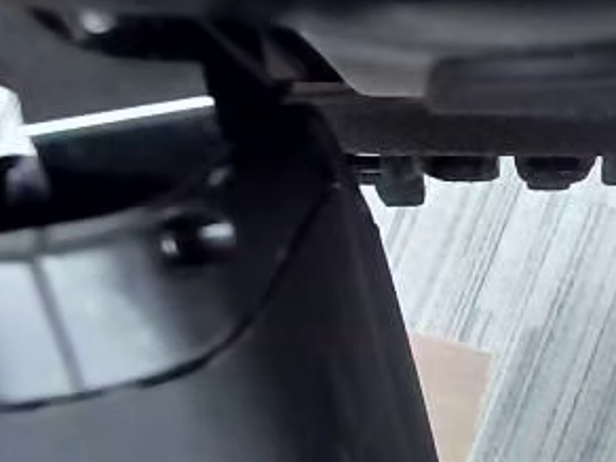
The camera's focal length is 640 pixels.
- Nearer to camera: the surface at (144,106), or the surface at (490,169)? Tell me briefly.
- The surface at (144,106) is the nearer one.
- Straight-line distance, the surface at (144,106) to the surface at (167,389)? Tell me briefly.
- Roughly 22 millimetres in a straight line.
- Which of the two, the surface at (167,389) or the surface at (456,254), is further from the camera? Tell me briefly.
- The surface at (456,254), by depth.
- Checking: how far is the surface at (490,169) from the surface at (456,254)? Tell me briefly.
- Just about 559 millimetres.
